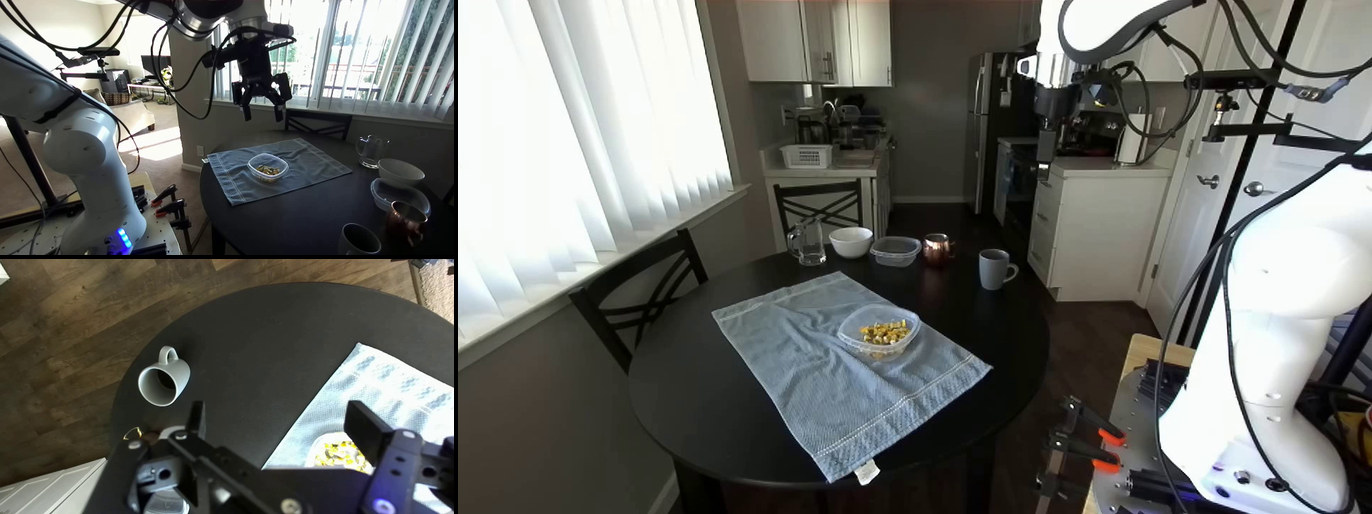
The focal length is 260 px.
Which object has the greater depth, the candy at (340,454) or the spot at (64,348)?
the spot at (64,348)

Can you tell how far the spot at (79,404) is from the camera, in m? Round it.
1.8 m

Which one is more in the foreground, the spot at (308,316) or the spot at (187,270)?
the spot at (308,316)

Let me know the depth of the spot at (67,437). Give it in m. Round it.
1.9 m

